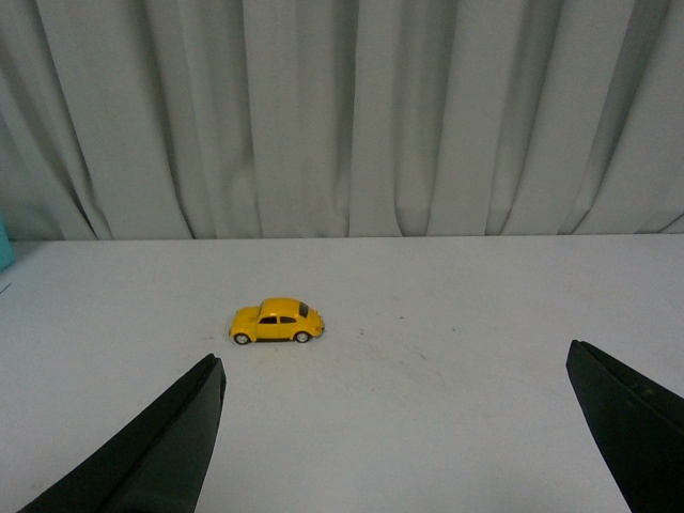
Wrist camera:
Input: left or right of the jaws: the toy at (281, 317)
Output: My answer: left.
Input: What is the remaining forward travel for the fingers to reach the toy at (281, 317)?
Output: Roughly 287 millimeters.
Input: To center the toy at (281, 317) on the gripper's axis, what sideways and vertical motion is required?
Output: The gripper should go 74 millimeters to the left and 210 millimeters down.
